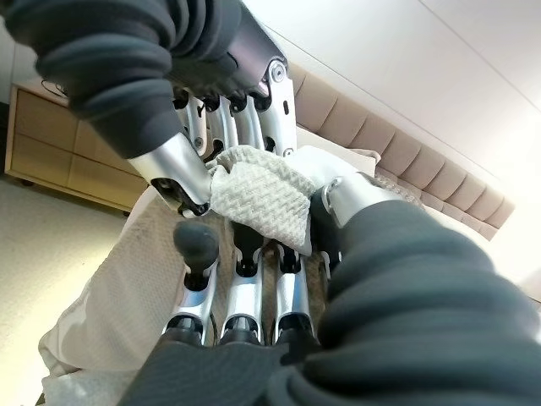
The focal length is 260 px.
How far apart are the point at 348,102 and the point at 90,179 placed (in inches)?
43.89

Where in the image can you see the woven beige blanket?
(258, 190)

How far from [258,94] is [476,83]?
1.77m

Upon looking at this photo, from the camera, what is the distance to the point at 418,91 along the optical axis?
4.372ft

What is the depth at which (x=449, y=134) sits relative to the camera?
4.756 feet

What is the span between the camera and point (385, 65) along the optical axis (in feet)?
4.14

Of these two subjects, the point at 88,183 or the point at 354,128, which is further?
the point at 354,128

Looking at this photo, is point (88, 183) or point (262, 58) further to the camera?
point (88, 183)

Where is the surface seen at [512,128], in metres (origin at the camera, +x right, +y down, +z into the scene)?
(1.419, -0.462, 1.479)

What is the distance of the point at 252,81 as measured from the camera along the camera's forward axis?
0.10 m

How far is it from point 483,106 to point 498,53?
0.26 metres

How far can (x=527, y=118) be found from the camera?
1465 mm

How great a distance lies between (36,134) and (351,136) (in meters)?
1.23

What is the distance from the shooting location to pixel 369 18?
117.4 centimetres

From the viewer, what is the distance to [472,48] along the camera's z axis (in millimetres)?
1282

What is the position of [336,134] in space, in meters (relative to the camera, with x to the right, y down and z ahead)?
(0.331, -0.353, 1.227)

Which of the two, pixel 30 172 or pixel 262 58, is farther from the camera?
pixel 30 172

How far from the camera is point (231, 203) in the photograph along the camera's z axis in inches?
3.20
